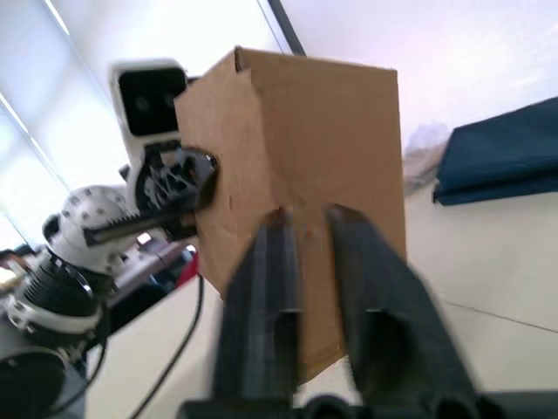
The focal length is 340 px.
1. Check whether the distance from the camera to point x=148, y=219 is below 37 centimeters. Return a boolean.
True
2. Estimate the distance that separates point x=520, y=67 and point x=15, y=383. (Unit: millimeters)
806
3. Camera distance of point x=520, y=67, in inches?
23.7
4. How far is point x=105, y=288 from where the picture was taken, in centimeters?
27.6
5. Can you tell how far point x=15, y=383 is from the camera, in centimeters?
24.1
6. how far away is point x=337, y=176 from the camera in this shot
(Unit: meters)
0.121
